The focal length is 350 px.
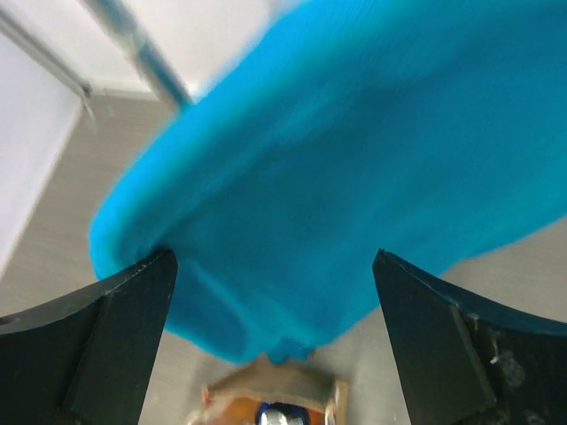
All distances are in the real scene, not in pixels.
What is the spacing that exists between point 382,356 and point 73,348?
17.30 inches

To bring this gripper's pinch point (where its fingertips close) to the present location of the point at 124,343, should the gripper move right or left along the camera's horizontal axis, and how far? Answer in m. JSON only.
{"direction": "left", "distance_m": 0.044}

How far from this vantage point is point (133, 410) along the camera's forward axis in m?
0.109

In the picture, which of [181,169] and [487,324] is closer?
[487,324]

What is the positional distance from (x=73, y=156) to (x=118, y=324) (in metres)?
0.729

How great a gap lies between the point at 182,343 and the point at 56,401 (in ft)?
1.583

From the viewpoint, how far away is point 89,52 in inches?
26.38

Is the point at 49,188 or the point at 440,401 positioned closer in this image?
the point at 440,401

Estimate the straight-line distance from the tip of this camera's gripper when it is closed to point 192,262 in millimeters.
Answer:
39

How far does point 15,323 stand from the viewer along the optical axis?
7.2 centimetres

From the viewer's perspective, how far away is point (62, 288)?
607 mm

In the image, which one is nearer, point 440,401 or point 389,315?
point 440,401

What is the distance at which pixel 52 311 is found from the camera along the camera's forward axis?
8.2 centimetres

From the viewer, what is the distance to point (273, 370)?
0.474 meters

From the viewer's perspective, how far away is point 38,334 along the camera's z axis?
0.067m

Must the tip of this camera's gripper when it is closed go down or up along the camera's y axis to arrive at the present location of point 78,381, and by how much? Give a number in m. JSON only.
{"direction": "down", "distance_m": 0.020}

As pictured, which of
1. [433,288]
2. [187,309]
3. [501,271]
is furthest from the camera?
[501,271]

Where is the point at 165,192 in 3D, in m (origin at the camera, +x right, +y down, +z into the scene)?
(-0.038, -0.008, 0.117)

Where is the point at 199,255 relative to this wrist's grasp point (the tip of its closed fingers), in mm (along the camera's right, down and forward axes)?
(-34, 0, 12)

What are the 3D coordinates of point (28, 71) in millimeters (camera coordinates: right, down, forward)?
(-495, -288, 681)

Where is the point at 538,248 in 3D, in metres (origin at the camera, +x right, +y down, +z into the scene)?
(0.333, 0.041, 0.442)

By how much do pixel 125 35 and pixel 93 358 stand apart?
8.14 inches

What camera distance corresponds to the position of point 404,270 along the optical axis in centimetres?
11.6

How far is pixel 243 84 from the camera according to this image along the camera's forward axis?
0.112 m

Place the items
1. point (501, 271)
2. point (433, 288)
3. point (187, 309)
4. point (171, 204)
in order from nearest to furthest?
point (433, 288)
point (171, 204)
point (187, 309)
point (501, 271)

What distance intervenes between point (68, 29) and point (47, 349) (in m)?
0.742

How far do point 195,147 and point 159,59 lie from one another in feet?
0.560
